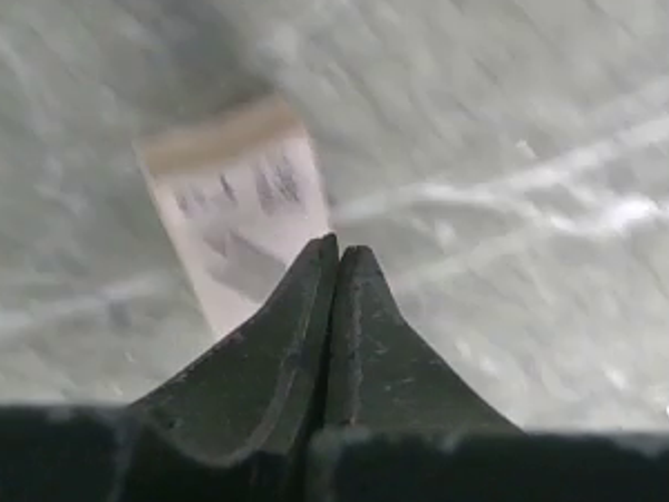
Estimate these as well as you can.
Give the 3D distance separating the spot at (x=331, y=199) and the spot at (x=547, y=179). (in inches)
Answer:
Approx. 2.3 in.
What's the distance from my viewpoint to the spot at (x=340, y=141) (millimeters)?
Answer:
Approx. 187 mm.
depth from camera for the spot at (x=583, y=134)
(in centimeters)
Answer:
Approx. 20.9 cm.
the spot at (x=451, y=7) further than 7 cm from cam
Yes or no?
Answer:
Yes.
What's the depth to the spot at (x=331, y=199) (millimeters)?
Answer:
Approx. 197 mm.
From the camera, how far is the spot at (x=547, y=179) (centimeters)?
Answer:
Approx. 21.6 cm.
